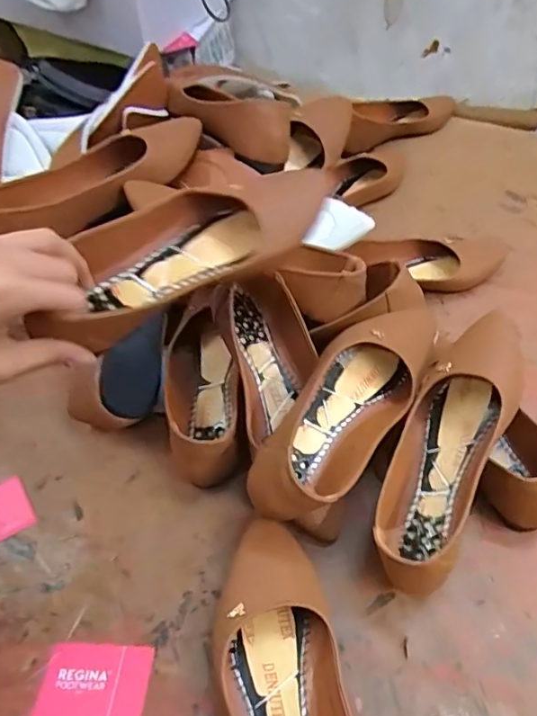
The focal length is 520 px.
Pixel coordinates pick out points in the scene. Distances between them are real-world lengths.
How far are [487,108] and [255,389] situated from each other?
73.4cm

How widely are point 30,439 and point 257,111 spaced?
1.301ft

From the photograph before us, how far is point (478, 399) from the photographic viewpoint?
431mm

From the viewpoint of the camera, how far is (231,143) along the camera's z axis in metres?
0.610

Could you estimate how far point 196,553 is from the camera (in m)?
0.434

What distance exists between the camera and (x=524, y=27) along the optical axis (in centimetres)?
81.8

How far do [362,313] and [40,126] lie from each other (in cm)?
47.9

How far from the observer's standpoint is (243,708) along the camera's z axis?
0.348 m

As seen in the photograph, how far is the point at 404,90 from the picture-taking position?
97.0 centimetres

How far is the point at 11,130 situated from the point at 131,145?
0.597ft

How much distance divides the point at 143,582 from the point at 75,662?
71 millimetres

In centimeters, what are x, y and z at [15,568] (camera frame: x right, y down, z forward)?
(-20.1, 17.8, 44.2)

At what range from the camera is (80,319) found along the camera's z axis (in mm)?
349

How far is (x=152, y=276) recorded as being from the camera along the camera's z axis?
1.413ft

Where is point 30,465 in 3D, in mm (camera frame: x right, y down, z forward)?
(-214, 106, 512)

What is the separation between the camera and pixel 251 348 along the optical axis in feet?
1.633

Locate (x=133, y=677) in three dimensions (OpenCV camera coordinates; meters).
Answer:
(-0.096, 0.238, 0.376)

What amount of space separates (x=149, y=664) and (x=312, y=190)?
1.256 feet
